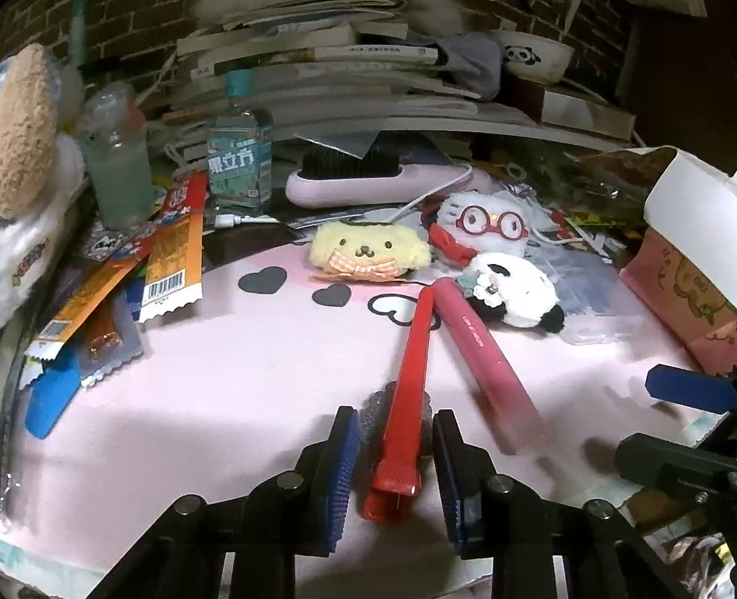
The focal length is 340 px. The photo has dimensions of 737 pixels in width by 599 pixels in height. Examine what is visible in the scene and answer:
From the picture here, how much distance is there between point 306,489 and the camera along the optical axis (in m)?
0.07

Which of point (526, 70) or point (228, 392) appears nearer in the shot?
point (228, 392)

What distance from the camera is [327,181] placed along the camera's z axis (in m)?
0.24

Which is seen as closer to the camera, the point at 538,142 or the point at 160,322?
the point at 160,322

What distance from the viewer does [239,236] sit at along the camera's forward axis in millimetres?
222

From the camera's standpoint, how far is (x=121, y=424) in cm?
11.1

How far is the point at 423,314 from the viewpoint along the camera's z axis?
0.537ft

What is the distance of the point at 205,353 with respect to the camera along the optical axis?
147 millimetres

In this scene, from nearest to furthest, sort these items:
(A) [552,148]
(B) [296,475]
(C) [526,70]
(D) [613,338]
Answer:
(B) [296,475], (D) [613,338], (C) [526,70], (A) [552,148]

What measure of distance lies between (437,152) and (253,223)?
0.20 meters

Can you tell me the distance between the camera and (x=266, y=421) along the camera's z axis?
12.5cm

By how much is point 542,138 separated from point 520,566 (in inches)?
14.86

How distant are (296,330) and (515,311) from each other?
4.41 inches

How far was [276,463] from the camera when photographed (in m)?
0.11

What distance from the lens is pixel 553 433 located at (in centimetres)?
13.1

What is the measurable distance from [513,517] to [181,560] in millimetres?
73

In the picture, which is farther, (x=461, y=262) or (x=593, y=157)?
(x=593, y=157)

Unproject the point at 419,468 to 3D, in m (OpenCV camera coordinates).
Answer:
(0.019, 0.063, 0.116)

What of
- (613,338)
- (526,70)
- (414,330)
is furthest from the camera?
(526,70)

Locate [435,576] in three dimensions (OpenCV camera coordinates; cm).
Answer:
(2.1, 9.3, 8.5)

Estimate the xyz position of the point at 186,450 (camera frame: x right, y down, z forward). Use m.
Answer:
(-0.073, 0.057, 0.110)

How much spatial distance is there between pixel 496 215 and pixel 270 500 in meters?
0.20

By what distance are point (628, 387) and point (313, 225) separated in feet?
0.77
